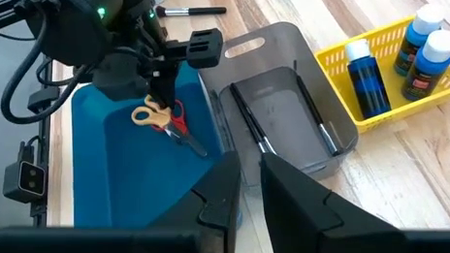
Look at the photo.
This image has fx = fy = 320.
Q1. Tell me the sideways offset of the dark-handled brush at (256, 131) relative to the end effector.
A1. right 0.036 metres

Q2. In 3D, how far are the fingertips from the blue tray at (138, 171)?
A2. approximately 0.364 metres

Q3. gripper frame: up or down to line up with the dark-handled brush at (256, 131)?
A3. down

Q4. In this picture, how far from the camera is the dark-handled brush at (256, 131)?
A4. approximately 0.423 metres

